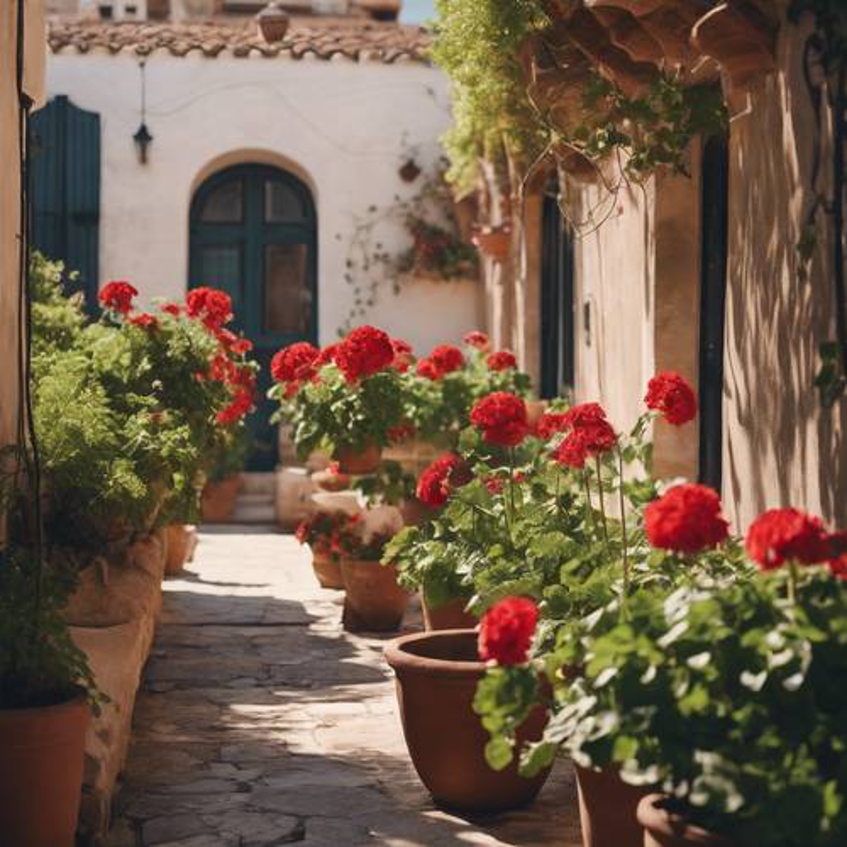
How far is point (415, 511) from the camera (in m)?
11.270
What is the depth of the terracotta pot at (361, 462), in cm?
1057.8
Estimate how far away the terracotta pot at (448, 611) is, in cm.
828.9
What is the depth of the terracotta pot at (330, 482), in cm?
1344.5
